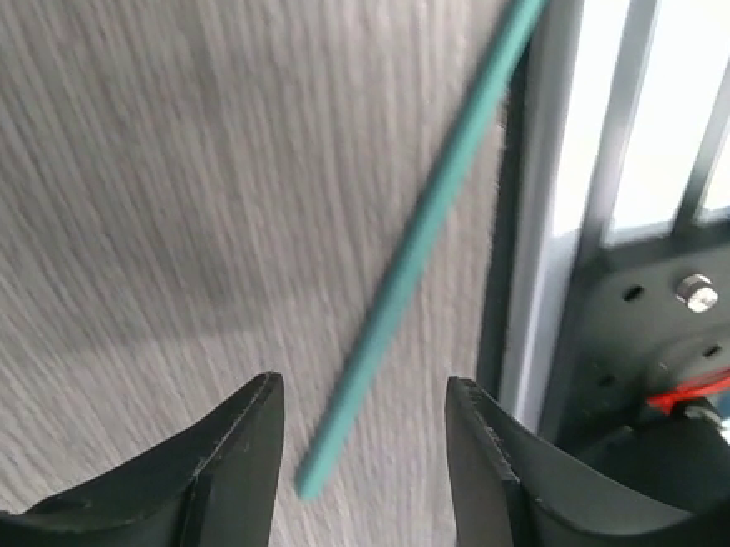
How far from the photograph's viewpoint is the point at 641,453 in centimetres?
21.2

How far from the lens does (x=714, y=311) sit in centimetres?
20.9

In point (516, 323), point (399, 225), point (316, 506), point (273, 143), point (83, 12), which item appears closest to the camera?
point (83, 12)

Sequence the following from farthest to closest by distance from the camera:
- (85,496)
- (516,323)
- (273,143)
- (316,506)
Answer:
(316,506)
(516,323)
(273,143)
(85,496)

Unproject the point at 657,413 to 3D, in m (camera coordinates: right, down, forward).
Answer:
(0.101, 0.048, 0.220)

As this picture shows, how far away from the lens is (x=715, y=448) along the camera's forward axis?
20.9 cm

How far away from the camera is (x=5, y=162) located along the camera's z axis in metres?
0.120

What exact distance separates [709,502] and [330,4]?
179mm

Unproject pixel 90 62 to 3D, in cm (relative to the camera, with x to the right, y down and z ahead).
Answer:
(-4.7, -3.6, 11.4)

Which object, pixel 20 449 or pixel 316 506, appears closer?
pixel 20 449

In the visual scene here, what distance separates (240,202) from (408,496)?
5.79 inches

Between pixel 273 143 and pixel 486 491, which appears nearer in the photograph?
pixel 486 491

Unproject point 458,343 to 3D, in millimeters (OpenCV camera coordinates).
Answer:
(27, 21, 190)

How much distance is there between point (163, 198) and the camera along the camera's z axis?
13.4 centimetres

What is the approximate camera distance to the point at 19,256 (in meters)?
0.133

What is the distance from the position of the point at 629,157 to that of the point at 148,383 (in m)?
0.134

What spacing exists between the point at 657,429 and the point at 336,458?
0.356ft

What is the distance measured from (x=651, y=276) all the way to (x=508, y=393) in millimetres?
65

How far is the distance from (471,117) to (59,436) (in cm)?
13.2

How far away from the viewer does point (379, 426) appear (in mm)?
206

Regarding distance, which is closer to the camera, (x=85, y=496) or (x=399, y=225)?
(x=85, y=496)

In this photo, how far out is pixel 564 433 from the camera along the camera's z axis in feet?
0.749

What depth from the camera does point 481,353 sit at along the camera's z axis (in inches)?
8.18
